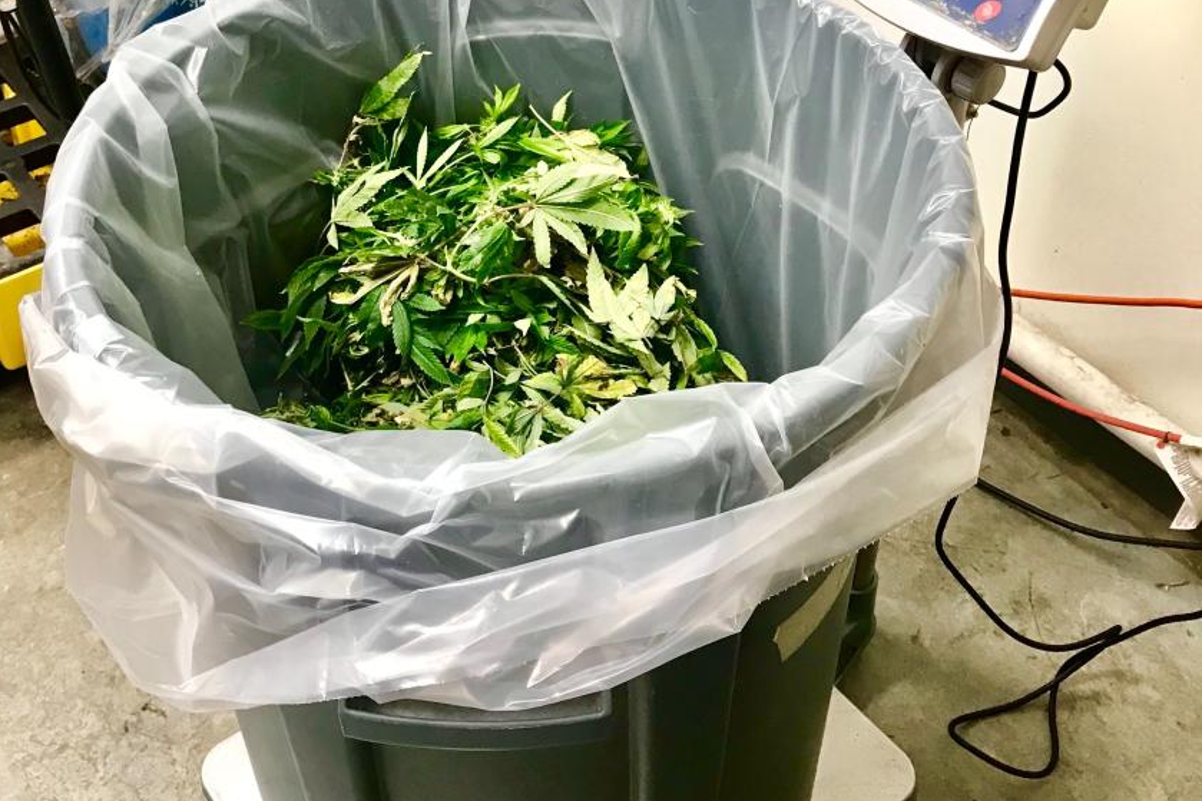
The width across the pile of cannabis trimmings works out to 1.2 feet.
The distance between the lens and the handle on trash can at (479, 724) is 3.8 feet.
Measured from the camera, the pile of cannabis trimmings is 4.8 feet away.
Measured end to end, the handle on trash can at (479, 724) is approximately 0.6 feet.
